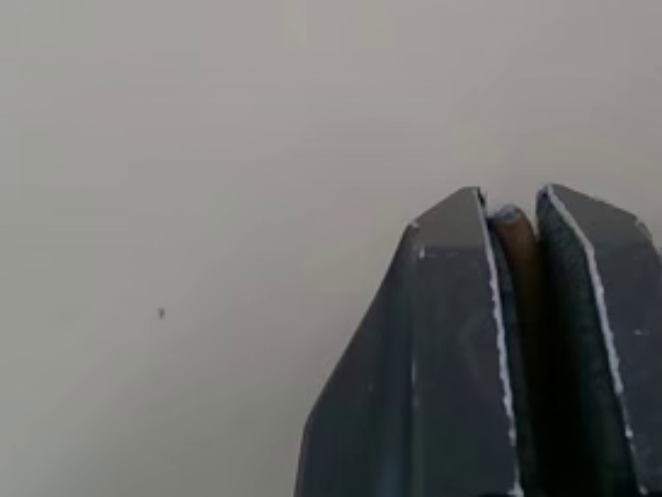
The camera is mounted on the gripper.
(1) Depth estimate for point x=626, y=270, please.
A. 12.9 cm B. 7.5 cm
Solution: B
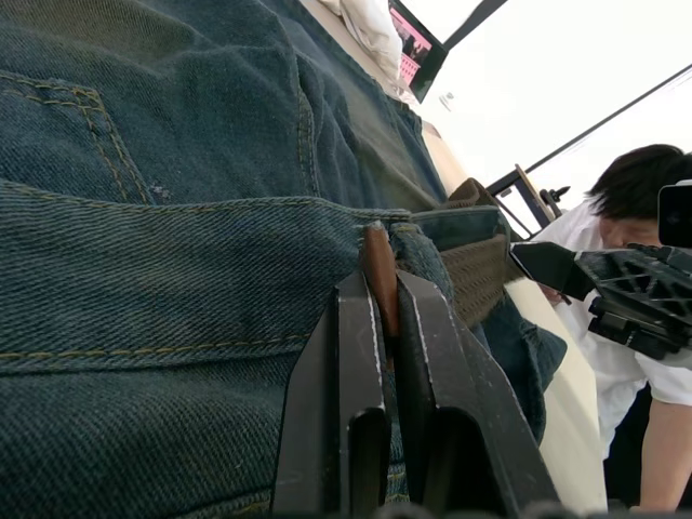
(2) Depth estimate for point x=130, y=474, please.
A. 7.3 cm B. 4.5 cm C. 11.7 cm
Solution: A
